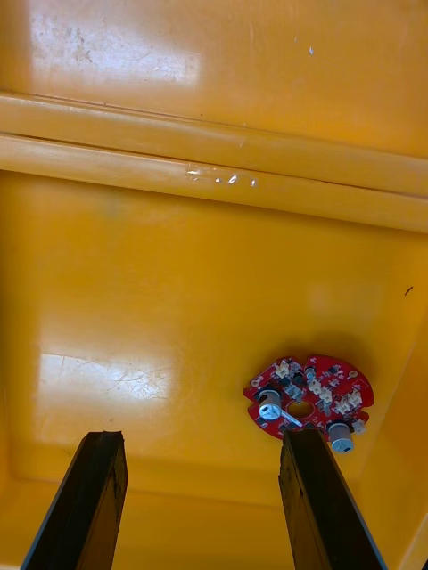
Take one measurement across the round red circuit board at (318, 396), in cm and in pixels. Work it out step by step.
Real size ≈ 9.2 cm
Endpoints: (245, 395), (373, 398)
Apparent size = √((373 - 245)² + (398 - 395)²) = 128 px
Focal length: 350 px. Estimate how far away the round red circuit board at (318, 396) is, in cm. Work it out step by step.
Depth = focal length · real size / apparent size = 350 · 9.2 / 128 = 25.2 cm
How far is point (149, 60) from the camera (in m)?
0.194
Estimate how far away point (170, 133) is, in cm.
14.7
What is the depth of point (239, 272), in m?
0.235
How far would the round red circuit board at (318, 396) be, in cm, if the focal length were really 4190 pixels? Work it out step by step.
Depth = focal length · real size / apparent size = 4190 · 9.2 / 128 = 301.2 cm
